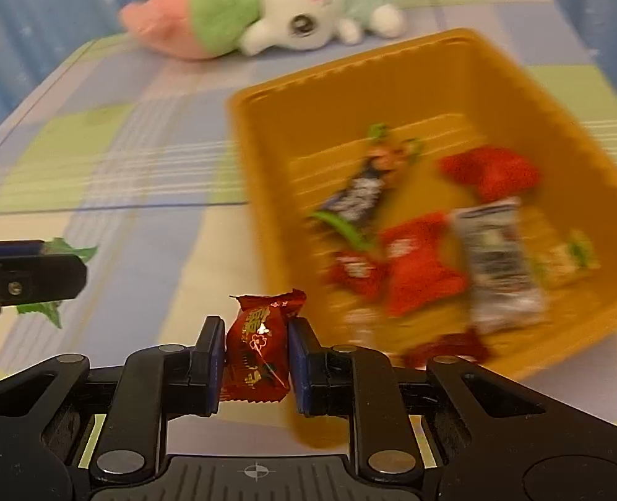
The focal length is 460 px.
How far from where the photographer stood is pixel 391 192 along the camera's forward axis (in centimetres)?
33.5

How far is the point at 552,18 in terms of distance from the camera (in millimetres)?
464

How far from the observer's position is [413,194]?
330mm

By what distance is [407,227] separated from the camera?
28.4cm

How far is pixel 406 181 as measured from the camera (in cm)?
33.9

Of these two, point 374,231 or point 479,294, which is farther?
point 374,231

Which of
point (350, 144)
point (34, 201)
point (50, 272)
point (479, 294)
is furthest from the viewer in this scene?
point (34, 201)

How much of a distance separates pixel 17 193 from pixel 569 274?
1.746 feet

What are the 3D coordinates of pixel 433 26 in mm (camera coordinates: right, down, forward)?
(155, -262, 493)

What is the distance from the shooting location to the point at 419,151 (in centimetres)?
35.4

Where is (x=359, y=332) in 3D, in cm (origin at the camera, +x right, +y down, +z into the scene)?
(2.9, 4.6, 25.9)

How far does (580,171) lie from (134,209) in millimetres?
351

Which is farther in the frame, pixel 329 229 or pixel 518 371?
pixel 329 229

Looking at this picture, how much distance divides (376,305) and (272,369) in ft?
0.52

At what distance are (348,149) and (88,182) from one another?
0.863ft

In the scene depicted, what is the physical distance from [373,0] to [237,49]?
184 mm

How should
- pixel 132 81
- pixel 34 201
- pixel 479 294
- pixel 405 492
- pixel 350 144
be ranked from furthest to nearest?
pixel 132 81
pixel 34 201
pixel 350 144
pixel 479 294
pixel 405 492

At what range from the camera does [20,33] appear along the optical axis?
2.550 feet

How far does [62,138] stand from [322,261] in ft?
1.29

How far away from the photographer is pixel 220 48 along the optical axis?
0.50 meters

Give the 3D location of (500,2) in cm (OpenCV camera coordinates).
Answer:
(26.1, -31.5, 50.8)

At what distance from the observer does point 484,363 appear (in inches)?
9.11

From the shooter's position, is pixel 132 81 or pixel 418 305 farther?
pixel 132 81
